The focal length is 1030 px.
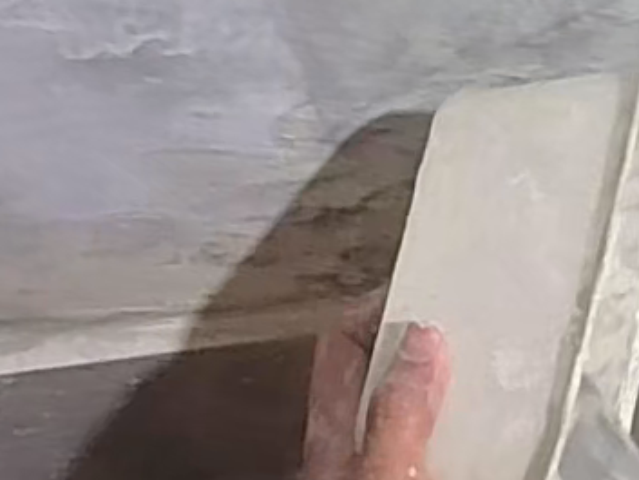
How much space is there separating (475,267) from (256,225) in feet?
0.513

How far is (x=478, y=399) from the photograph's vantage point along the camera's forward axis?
32.6 cm

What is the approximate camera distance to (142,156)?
0.424 meters

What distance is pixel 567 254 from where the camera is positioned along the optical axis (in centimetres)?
32.3

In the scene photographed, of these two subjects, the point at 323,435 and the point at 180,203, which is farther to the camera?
the point at 180,203

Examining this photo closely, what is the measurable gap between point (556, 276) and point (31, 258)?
0.251 metres

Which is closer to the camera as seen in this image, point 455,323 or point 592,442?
point 455,323

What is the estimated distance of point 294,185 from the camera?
0.451 m

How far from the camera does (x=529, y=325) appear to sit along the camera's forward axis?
323mm

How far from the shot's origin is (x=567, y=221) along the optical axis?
0.327 meters

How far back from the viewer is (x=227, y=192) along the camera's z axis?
45.2cm

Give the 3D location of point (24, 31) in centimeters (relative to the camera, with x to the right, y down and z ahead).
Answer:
(-10.0, -7.1, 36.1)

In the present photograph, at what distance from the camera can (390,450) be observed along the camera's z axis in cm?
32.0

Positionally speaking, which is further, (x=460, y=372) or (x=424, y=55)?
(x=424, y=55)

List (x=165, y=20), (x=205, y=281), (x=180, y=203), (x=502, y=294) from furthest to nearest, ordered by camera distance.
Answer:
(x=205, y=281) > (x=180, y=203) > (x=165, y=20) > (x=502, y=294)

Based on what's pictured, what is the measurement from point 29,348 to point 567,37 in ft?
0.995

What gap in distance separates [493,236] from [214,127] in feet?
0.434

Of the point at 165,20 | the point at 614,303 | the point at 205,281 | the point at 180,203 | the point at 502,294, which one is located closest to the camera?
the point at 502,294

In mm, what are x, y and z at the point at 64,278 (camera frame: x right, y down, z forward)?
(-117, 18, 485)

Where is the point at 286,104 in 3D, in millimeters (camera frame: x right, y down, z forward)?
(-13, -53, 409)

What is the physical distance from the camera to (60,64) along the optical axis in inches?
14.72

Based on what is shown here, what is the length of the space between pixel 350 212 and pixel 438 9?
0.411ft

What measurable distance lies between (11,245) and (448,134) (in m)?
0.210
